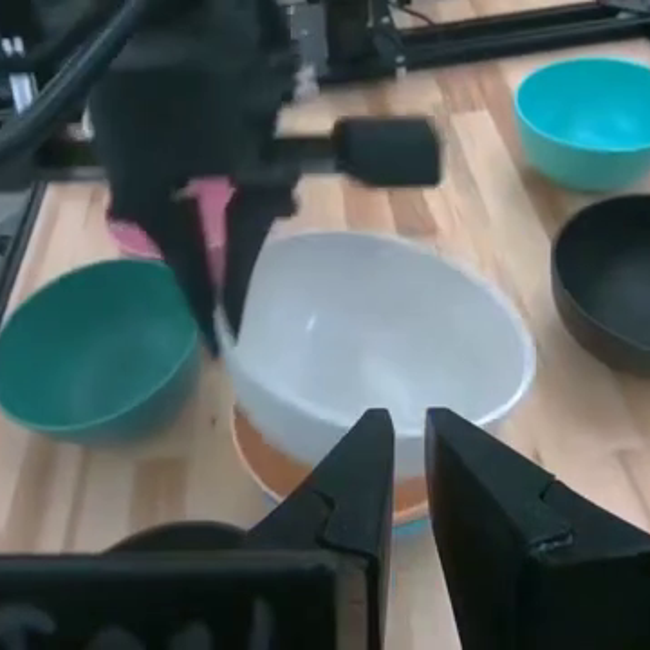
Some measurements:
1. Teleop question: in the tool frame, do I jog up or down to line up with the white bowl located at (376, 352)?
down
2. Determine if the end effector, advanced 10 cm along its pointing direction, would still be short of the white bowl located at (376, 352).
yes
